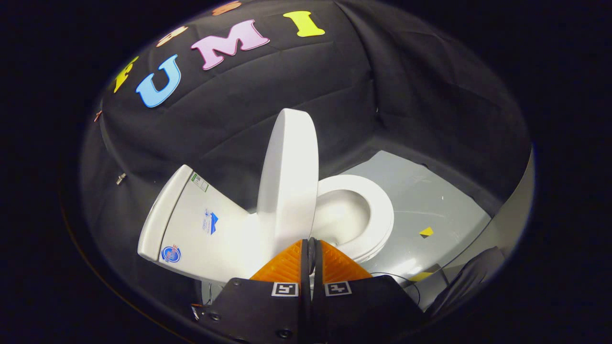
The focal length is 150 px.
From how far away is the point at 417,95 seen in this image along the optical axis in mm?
638

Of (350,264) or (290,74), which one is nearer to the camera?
(350,264)

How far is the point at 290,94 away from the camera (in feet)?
2.486

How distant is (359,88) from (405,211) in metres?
1.015

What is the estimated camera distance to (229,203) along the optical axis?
54.0 cm

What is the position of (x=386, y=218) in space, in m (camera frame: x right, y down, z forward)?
(0.231, 0.154, 0.409)

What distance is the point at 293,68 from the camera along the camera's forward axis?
2.108 ft

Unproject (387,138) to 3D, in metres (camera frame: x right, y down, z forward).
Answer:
(0.706, -0.377, 1.241)

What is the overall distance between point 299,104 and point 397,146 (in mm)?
955

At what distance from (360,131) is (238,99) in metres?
0.925

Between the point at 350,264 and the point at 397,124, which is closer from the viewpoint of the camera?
the point at 350,264

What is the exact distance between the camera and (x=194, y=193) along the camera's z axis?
15.35 inches

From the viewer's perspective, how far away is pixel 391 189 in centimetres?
102.6

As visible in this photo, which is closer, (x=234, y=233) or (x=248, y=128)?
(x=234, y=233)

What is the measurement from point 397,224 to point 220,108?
1316 millimetres

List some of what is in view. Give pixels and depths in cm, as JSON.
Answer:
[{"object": "grey floor", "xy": [430, 190], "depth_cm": 86.3}]

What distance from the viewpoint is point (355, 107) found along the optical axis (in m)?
0.968

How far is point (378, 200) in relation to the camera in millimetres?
456
